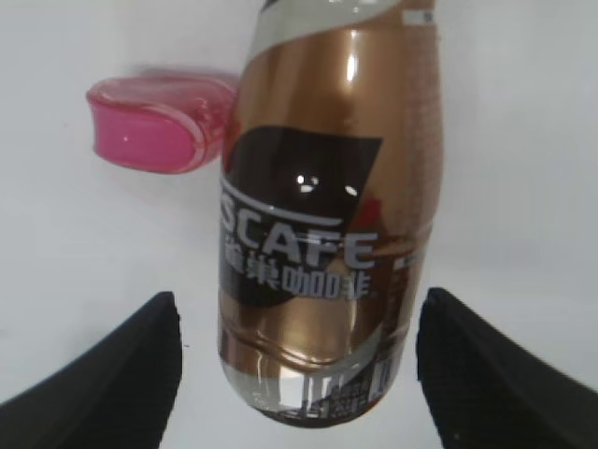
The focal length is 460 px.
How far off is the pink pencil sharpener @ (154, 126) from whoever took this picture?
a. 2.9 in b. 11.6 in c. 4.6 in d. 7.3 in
c
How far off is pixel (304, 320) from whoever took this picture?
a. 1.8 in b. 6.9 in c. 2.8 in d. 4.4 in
d
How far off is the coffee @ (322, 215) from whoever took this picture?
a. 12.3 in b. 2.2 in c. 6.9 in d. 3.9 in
d
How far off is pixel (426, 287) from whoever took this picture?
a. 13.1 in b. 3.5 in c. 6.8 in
c
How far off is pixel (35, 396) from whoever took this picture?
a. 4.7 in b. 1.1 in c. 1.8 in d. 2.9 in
d
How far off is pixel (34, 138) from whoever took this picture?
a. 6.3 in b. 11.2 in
a
